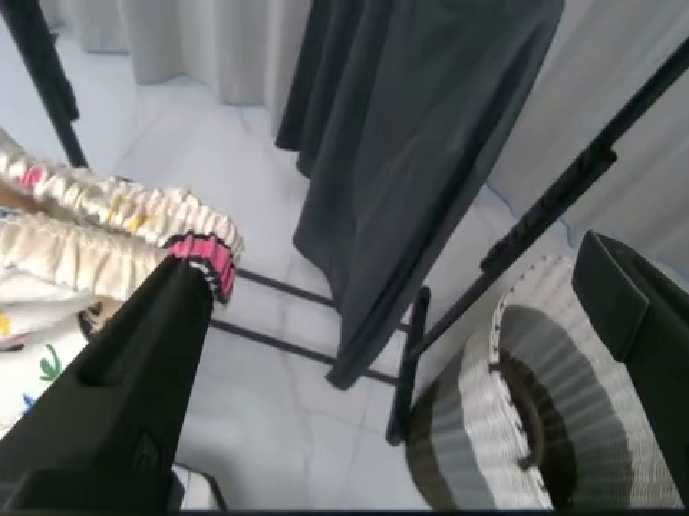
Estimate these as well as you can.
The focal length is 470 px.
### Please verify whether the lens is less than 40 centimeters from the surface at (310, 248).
no

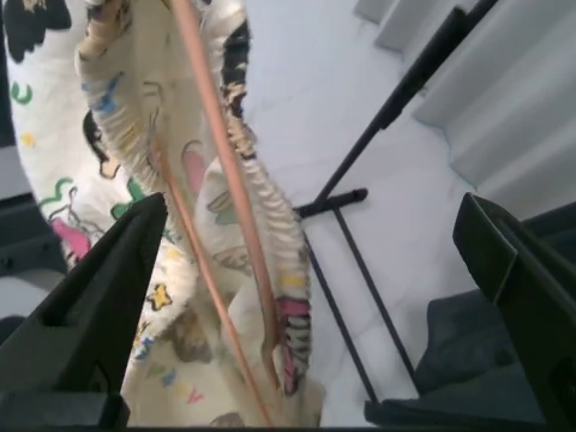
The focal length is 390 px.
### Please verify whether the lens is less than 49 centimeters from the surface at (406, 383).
no

